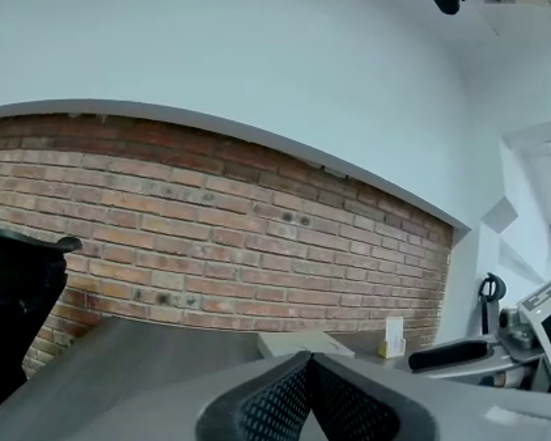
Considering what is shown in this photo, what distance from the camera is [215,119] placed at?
1.960ft

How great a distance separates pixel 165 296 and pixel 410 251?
1105 millimetres

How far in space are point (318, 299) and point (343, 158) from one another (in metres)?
0.54

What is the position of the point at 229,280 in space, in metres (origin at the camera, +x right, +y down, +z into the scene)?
(-0.161, 0.201, 0.658)

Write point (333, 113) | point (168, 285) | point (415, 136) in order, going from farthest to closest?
1. point (415, 136)
2. point (333, 113)
3. point (168, 285)

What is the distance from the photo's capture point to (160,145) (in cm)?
66.1

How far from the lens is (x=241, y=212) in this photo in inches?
27.49

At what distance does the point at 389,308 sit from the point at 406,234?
1.275 feet

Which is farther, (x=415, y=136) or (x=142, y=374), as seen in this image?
(x=415, y=136)

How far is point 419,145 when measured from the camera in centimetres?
78.9

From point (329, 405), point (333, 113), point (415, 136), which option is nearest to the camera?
point (329, 405)

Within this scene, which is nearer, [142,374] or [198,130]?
[142,374]

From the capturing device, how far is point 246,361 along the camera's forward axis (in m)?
0.44

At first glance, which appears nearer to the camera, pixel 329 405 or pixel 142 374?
pixel 329 405

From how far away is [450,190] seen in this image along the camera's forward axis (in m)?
0.83

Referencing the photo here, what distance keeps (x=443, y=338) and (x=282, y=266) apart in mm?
1164

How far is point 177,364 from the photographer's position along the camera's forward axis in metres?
0.38

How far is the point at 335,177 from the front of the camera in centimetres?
80.4

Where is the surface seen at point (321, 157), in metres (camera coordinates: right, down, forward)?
(0.155, -0.225, 0.688)

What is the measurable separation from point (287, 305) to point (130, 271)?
56.1cm

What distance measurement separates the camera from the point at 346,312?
0.74 m

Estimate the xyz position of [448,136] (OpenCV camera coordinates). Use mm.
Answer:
(963, -544, 881)

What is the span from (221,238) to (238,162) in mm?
273
